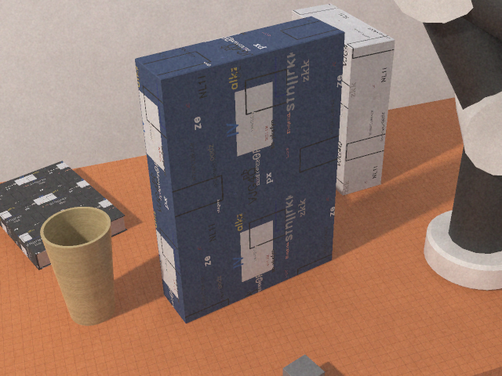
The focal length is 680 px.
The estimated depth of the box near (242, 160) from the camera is 0.65 meters.
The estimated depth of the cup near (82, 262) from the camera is 0.66 meters.
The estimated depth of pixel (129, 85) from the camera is 1.10 meters.
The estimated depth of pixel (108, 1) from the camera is 1.02 meters.
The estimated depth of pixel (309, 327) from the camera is 0.70 meters.
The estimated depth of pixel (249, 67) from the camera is 0.60 meters.
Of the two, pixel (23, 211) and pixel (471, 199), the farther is pixel (23, 211).
